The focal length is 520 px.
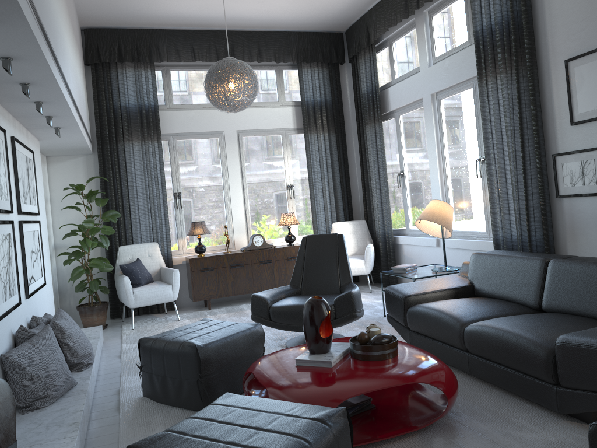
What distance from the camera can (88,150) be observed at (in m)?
5.60

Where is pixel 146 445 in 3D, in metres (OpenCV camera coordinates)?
(-0.49, 0.77, 1.65)

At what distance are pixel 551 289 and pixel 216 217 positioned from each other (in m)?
4.17

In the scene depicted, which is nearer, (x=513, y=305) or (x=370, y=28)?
(x=513, y=305)

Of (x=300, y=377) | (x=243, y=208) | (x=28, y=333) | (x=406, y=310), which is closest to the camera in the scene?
(x=300, y=377)

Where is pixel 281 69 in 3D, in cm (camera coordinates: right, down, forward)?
(-22, -172, 665)

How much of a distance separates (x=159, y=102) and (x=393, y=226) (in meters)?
3.21

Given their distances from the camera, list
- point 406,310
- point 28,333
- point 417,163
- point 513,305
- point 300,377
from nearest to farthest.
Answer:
point 300,377
point 28,333
point 513,305
point 406,310
point 417,163

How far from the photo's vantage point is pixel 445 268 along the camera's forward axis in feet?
14.4

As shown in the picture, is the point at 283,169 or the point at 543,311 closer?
the point at 543,311

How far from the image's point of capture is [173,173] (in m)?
6.18

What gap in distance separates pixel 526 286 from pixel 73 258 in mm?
4716

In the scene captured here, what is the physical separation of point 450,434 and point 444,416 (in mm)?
79

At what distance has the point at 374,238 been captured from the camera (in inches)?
257

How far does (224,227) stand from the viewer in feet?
19.7

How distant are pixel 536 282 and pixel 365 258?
2924 mm

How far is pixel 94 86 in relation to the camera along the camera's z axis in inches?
229

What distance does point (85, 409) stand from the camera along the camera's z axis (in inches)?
108

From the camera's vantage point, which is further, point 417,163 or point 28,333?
point 417,163

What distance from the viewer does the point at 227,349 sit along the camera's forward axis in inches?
118

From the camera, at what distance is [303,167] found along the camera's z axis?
6733 millimetres

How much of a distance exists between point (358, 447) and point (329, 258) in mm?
2135

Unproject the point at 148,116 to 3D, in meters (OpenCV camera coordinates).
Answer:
(-1.75, -1.01, 6.02)
